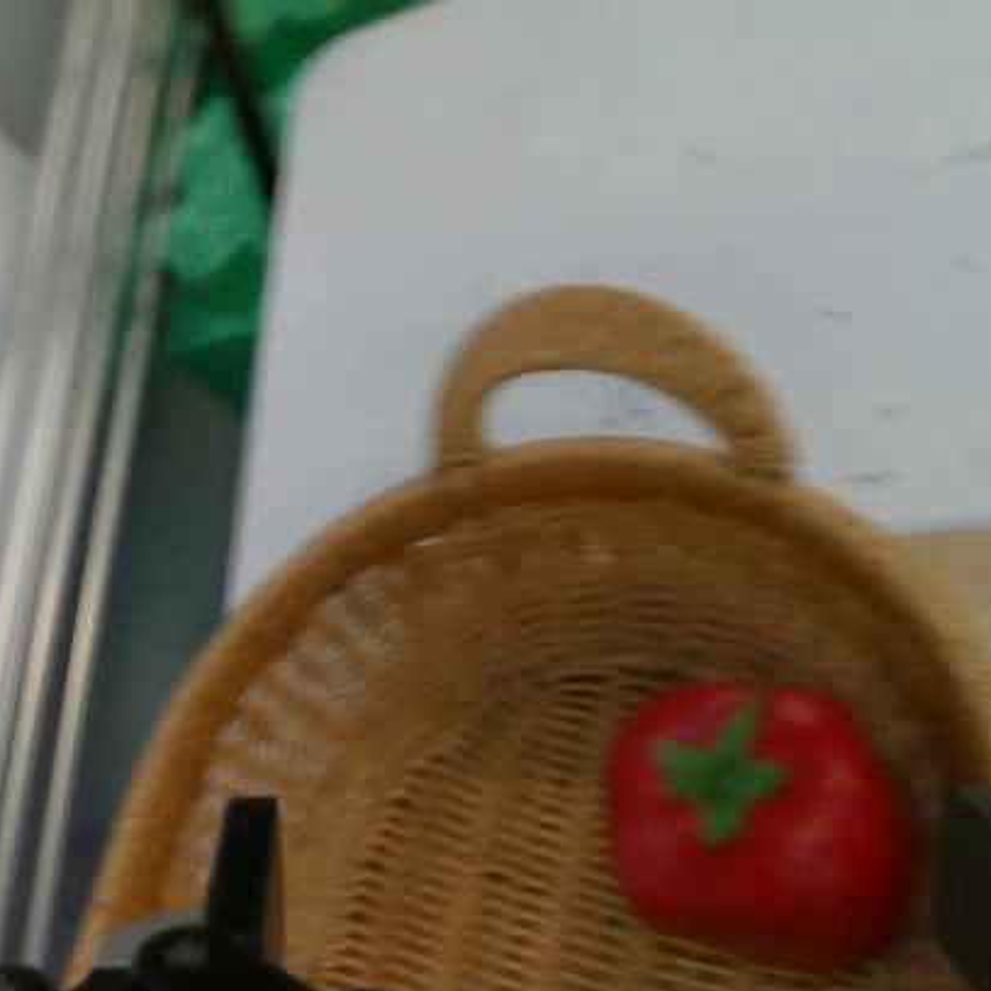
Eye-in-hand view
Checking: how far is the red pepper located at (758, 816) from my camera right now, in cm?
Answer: 37.4
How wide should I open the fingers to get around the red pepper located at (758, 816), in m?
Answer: 0.079
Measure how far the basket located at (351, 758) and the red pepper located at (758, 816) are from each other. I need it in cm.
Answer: 16.5
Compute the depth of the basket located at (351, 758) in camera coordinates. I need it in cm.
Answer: 50.5
